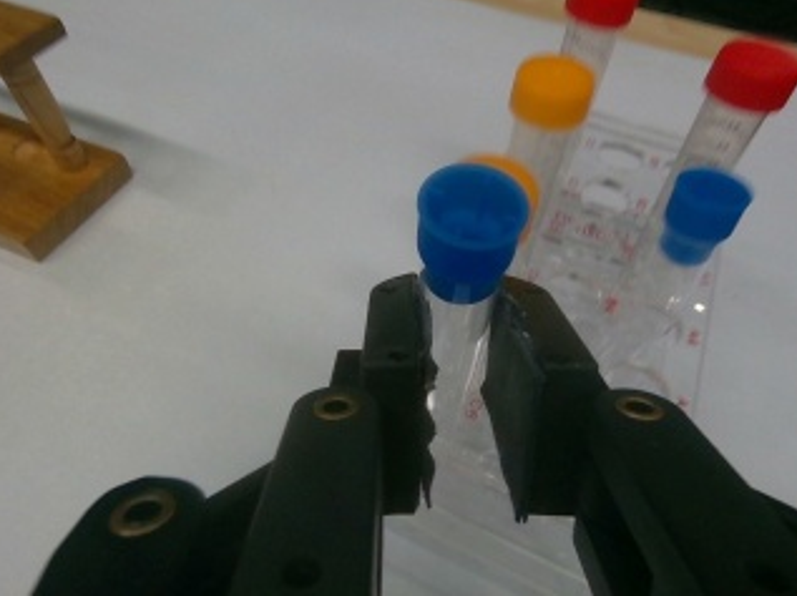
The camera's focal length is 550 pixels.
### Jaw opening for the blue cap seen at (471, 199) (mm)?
14 mm

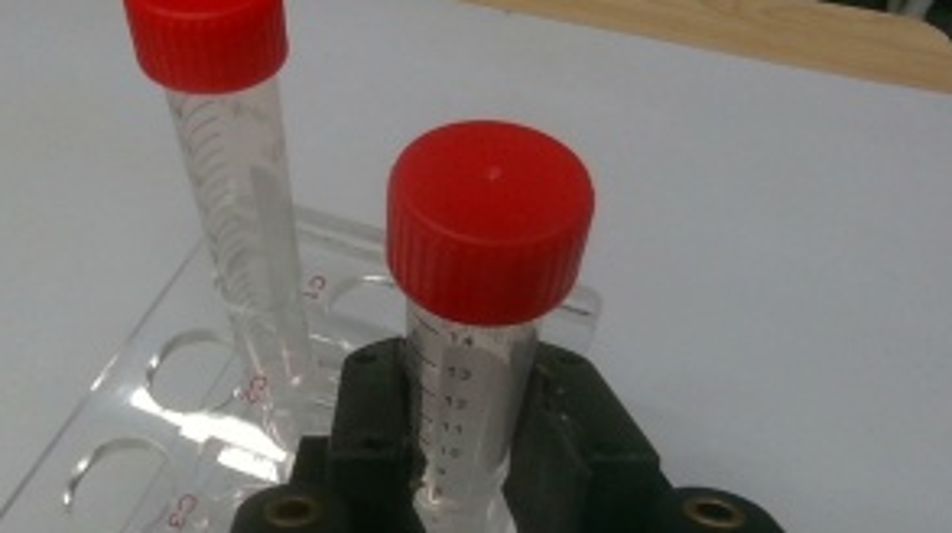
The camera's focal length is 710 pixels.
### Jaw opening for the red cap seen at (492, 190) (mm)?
16 mm

